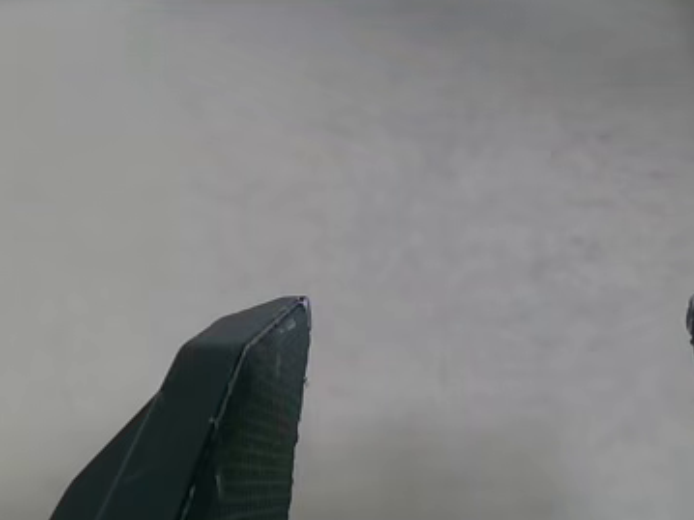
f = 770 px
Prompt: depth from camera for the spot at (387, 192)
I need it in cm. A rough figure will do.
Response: 23 centimeters

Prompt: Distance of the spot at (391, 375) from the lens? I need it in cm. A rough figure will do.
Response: 17 centimeters

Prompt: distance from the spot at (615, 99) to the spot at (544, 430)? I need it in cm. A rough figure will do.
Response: 15 centimeters

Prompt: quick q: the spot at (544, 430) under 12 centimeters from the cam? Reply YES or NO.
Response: NO

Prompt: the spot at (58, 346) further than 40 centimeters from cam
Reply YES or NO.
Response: NO

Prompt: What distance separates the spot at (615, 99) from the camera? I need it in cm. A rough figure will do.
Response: 26 centimeters

